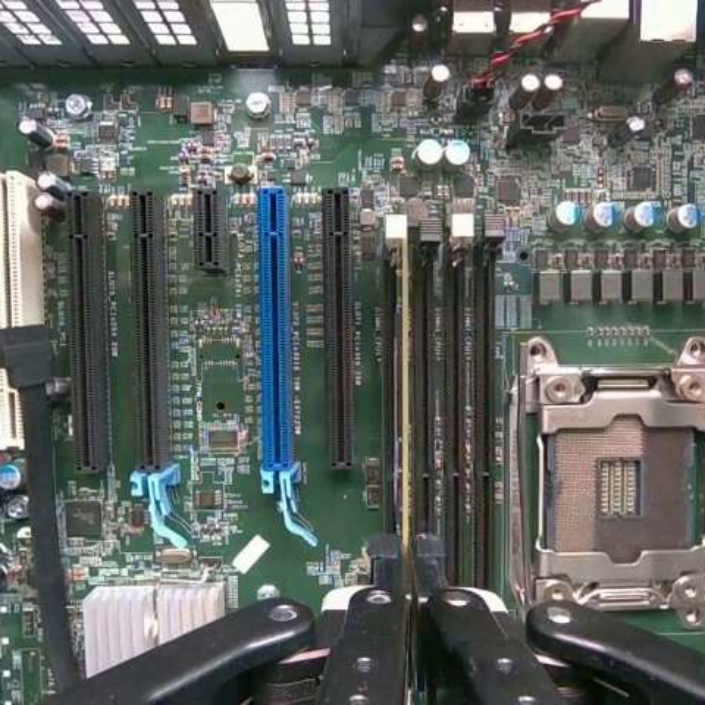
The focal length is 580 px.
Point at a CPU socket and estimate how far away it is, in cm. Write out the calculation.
Location: (617, 447)
Endpoints: (620, 367), (620, 608)
Size in pixels = 608 − 367 = 241 px
Real size ≈ 8.4 cm
Distance = focal length × real size ÷ size in pixels = 580 × 8.4 ÷ 241 = 20.2 cm
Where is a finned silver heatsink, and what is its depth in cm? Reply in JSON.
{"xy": [127, 617], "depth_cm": 18.9}
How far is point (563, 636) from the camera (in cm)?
9.5
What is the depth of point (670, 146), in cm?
19.8
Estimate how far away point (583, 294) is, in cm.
19.3
